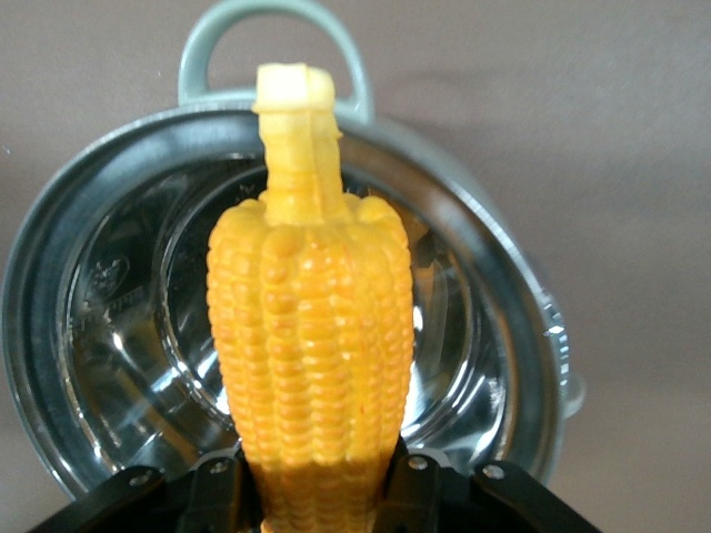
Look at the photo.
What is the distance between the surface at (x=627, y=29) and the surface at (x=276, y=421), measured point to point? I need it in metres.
about 0.27 m
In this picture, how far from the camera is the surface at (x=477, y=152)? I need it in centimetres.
about 27 cm
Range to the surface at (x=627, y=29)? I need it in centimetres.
about 23 cm
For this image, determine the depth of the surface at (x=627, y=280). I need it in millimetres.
about 273 mm
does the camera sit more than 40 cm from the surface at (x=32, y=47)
no
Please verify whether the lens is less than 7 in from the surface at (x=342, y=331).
yes
